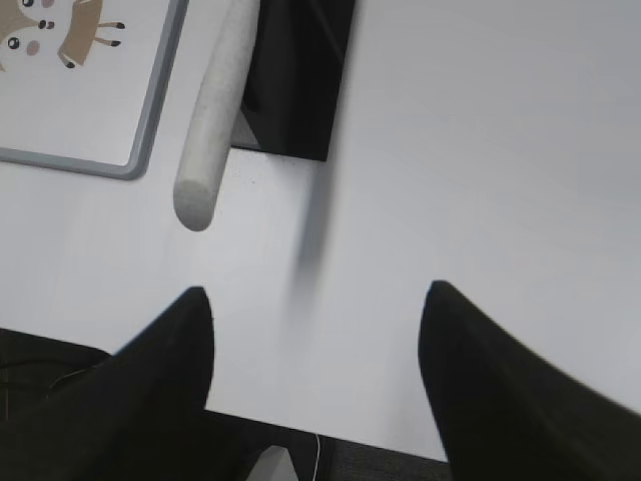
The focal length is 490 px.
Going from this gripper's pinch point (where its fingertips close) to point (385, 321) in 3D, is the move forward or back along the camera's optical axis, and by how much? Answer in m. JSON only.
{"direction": "forward", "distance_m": 0.211}

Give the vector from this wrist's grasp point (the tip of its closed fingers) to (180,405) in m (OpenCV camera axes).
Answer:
(-0.027, 0.010, -0.024)

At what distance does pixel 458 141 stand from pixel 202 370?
286 millimetres

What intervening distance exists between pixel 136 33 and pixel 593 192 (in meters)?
0.354

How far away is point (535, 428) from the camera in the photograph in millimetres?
65

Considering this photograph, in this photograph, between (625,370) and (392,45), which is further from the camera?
(392,45)

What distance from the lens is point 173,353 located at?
0.302 feet

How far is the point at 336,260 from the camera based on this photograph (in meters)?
0.343

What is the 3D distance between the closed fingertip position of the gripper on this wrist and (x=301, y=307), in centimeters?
22.0

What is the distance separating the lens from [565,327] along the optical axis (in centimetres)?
32.4

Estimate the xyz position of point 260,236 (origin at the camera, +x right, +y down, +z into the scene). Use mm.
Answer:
(-44, 10, 349)

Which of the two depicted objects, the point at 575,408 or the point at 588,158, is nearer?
the point at 575,408

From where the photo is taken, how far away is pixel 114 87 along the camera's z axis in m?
0.374

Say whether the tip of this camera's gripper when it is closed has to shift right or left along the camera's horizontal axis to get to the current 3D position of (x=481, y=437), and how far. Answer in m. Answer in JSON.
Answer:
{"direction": "right", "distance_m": 0.028}

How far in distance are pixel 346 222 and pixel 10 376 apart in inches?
10.73

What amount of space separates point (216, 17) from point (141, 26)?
2.28 inches

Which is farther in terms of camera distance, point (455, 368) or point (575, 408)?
point (455, 368)

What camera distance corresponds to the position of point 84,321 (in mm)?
345

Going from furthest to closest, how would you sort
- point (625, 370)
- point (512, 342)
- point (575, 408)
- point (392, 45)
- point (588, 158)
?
point (392, 45)
point (588, 158)
point (625, 370)
point (512, 342)
point (575, 408)

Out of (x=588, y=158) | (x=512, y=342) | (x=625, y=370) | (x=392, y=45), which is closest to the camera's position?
(x=512, y=342)

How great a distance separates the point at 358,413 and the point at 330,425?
0.020 metres

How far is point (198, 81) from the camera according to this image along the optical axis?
0.377 metres

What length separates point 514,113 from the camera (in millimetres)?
353

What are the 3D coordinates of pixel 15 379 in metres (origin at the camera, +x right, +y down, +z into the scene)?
(-0.225, 0.115, 0.363)

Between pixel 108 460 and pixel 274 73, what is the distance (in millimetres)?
249

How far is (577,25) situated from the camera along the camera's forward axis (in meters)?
0.363

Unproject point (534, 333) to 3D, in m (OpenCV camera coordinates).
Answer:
(0.139, 0.073, 0.325)
